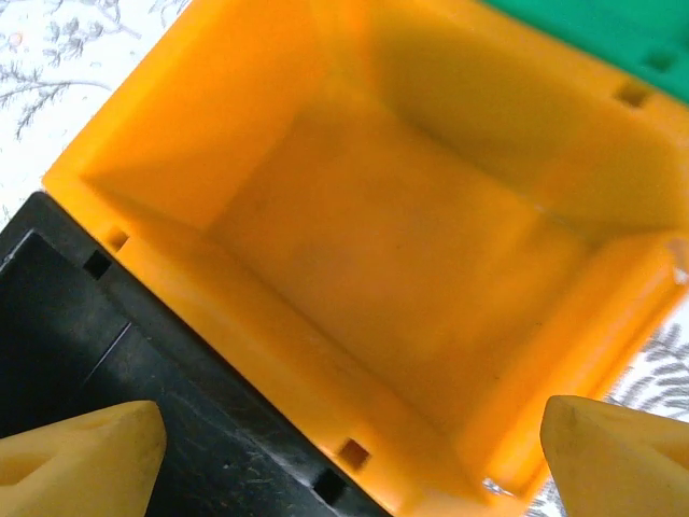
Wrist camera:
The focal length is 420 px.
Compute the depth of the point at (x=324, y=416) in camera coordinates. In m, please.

It's about 0.103 m away.

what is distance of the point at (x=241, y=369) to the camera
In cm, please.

Maybe 10.9 cm.

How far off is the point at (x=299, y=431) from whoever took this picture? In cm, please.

The point at (x=299, y=431) sits about 10.6 cm away.

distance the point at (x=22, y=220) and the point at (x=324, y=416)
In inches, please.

The distance is about 4.3 in.

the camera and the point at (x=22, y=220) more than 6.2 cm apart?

yes

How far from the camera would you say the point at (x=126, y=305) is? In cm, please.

11.8 cm, roughly.

